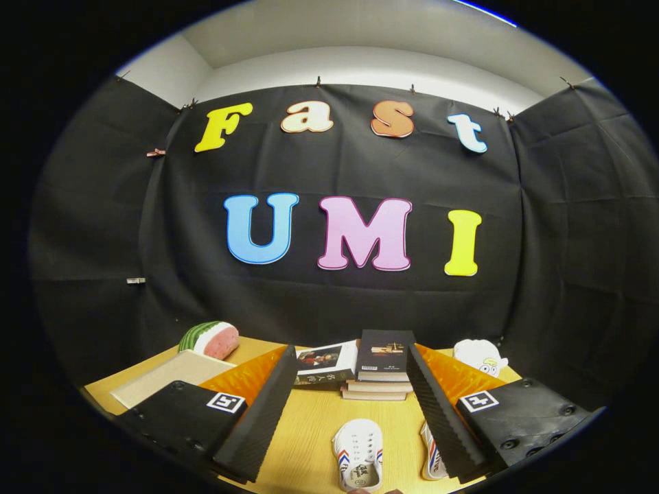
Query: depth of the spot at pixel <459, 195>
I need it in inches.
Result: 33.9 inches
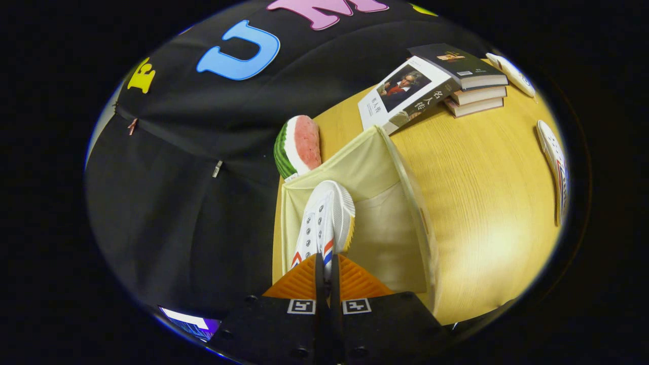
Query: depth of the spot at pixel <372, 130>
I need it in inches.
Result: 7.4 inches
